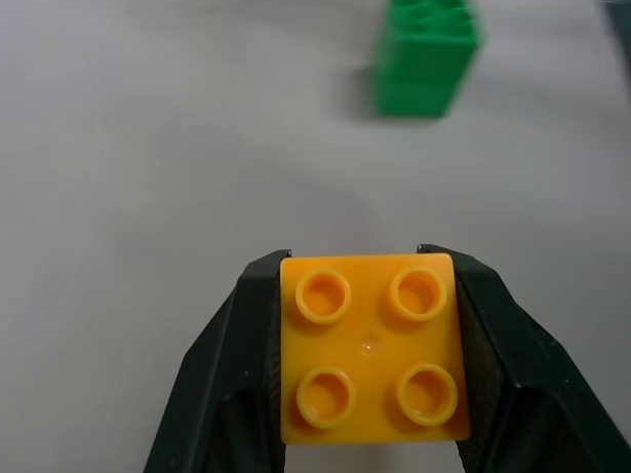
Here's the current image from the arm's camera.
Is an orange cube visible? (Y/N)
Answer: Y
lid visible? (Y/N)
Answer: N
Camera distance of point (x=443, y=351)? A rough figure will do. Don't use digits.
Answer: Seven centimetres
What is the depth value of point (x=376, y=106)? A rough figure will do. Don't use digits.
Answer: Sixteen centimetres
